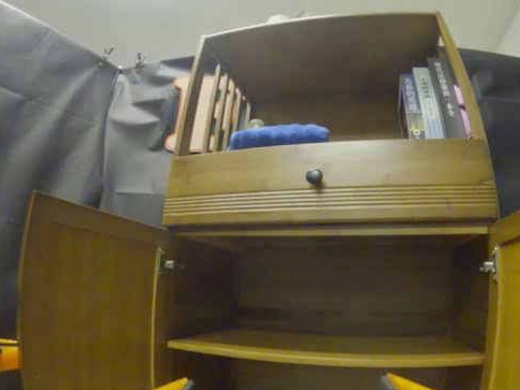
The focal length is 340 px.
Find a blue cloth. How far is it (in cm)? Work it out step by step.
Position in the image: (278, 133)
Edge pixels: (230, 139), (328, 131)
Size in the image = √((328 − 230)² + (139 − 131)²) = 98 px
Actual size ≈ 19.2 cm
Depth = focal length × actual size ÷ size in the image = 340 × 19.2 ÷ 98 = 66.6 cm
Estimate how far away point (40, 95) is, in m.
0.760
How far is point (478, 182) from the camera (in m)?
0.497
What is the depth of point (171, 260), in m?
0.645
